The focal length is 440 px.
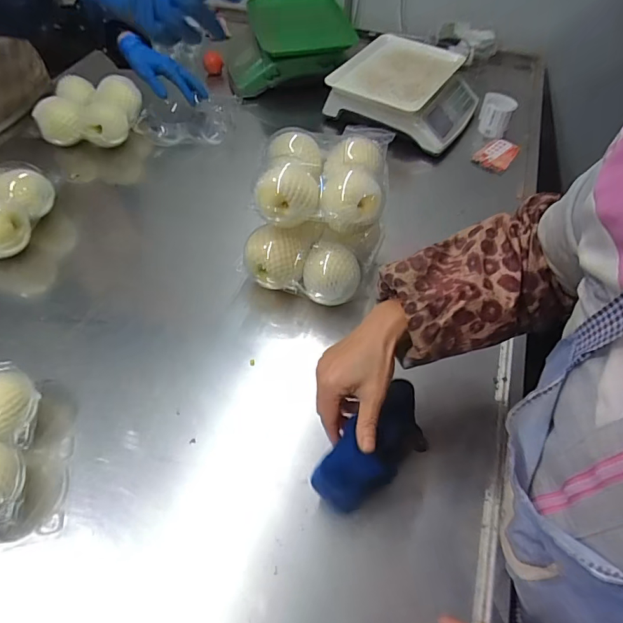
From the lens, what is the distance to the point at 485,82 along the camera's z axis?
1.105m

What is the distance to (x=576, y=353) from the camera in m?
0.292

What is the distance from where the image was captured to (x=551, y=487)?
326mm

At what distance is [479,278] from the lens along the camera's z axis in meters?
0.422

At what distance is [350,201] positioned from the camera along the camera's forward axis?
58.1 centimetres

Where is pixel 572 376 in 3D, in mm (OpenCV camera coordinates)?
(173, 43, 293)

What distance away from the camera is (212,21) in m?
0.490

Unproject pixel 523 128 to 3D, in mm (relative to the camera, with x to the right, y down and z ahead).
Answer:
(486, -420, 1016)

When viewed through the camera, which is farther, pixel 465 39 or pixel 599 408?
pixel 465 39

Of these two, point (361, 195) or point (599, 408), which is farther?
point (361, 195)

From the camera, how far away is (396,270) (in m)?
0.433

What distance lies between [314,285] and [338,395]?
0.236 metres

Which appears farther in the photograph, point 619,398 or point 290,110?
point 290,110

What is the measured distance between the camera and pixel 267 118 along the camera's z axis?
105.9 cm

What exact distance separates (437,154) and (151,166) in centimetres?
59.6

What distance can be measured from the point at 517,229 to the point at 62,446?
57.1 centimetres

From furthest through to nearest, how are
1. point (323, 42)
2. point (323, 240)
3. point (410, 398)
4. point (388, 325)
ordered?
point (323, 42), point (323, 240), point (410, 398), point (388, 325)

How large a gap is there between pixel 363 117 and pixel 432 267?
1.983 ft

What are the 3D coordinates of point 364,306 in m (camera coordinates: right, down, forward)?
(0.082, -0.007, 0.686)

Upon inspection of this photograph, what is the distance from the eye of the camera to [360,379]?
1.385ft

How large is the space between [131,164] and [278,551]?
844 mm

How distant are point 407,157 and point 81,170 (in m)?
0.681

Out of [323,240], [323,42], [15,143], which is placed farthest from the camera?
[323,42]
